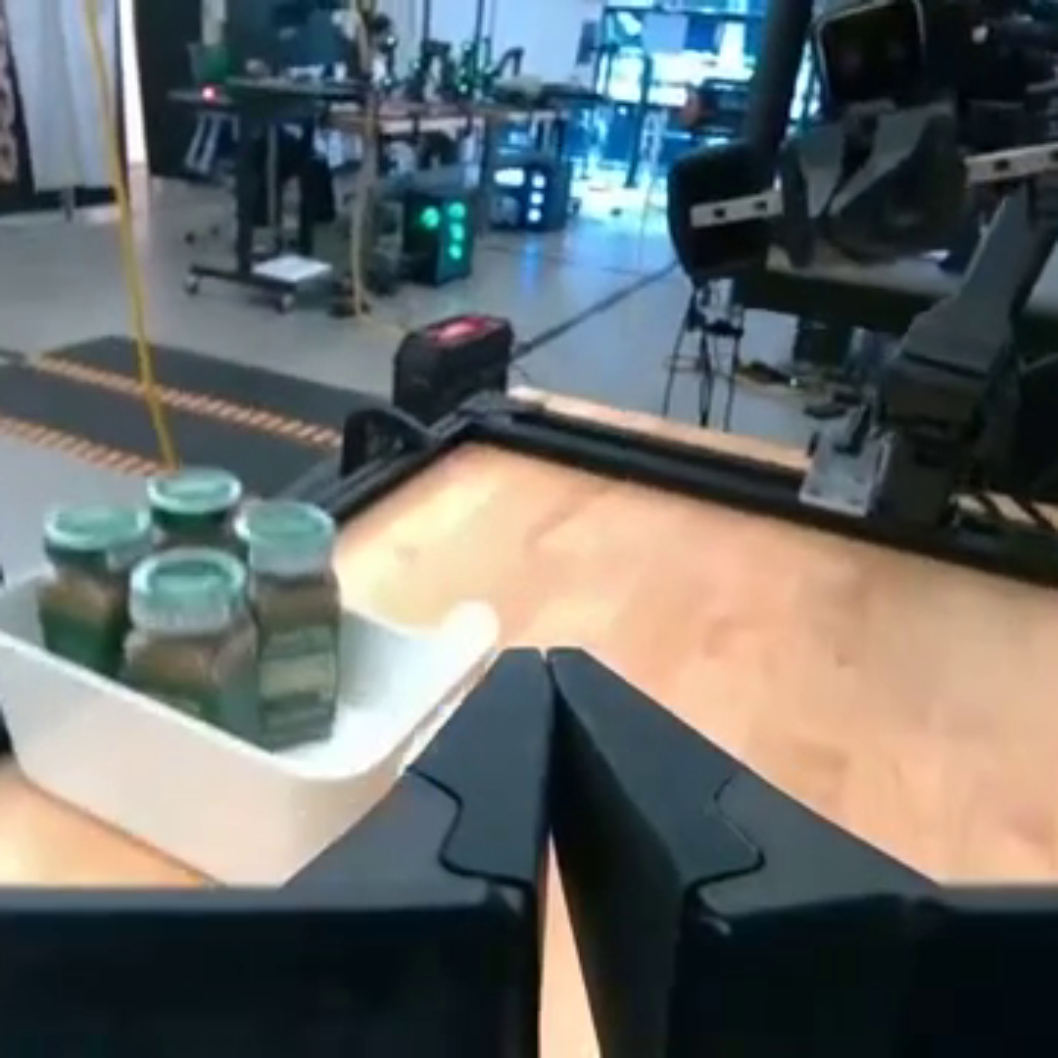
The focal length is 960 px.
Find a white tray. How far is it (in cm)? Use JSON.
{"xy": [233, 806], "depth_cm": 34.2}
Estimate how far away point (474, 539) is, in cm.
66.4
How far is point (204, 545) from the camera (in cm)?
42.2
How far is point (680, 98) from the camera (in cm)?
479.0
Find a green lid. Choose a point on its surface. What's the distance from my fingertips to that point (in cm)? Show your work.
Where the fingertips would meet: pixel (533, 705), depth ≈ 11.0 cm
Green lid: pixel (186, 583), depth ≈ 36.2 cm
Ahead = object depth - fingertip depth = 36.2 - 11.0 = 25.2 cm
Right of the fingertips ≈ -10.8 cm
Down from the fingertips ≈ -0.2 cm
Total distance = sqrt(ahead^2 + right^2 + down^2) = sqrt(25.2^2 + (-10.8)^2 + (-0.2)^2) = 27.4 cm
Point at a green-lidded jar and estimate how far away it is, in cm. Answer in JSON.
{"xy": [283, 530], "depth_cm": 40.7}
